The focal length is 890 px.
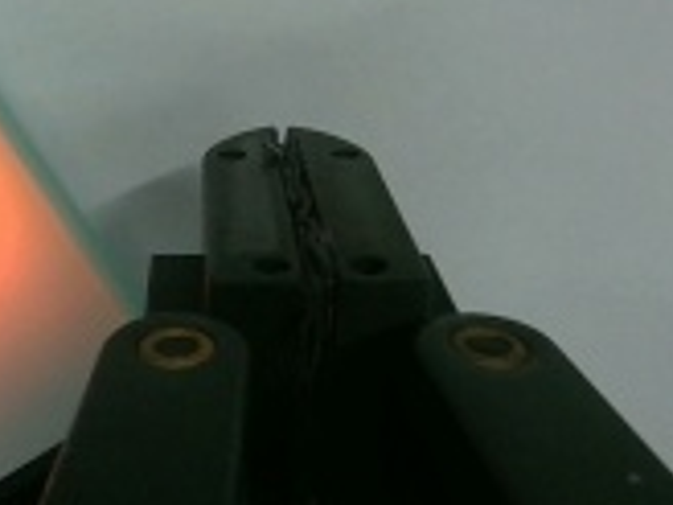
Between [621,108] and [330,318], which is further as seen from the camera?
[621,108]

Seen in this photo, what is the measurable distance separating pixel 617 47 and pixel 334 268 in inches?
3.09

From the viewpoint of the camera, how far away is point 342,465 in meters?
0.080

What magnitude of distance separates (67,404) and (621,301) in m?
0.071

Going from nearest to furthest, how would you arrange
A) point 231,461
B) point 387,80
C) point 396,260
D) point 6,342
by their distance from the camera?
point 231,461 < point 396,260 < point 6,342 < point 387,80

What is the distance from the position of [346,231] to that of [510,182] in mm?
49

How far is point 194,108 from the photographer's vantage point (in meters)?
0.117

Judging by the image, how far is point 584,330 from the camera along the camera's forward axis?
4.67 inches

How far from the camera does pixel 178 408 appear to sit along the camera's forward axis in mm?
62

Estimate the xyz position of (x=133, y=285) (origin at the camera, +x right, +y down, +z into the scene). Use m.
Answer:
(-0.025, 0.004, 0.107)

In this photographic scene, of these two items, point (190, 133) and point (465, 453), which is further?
point (190, 133)

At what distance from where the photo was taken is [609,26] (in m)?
0.136

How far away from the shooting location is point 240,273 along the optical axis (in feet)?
0.245

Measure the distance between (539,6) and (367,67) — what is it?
29 millimetres

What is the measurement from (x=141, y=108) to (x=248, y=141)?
25 mm

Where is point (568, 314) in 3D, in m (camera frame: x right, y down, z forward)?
(0.028, 0.007, 0.119)

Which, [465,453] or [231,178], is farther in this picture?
[231,178]

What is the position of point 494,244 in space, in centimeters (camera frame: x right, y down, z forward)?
(2.0, -0.1, 12.0)

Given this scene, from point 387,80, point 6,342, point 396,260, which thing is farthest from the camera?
point 387,80

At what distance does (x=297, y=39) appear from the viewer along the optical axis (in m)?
0.124

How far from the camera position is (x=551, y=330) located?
0.117 m

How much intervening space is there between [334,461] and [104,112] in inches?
2.28

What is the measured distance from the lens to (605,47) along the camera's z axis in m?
0.135
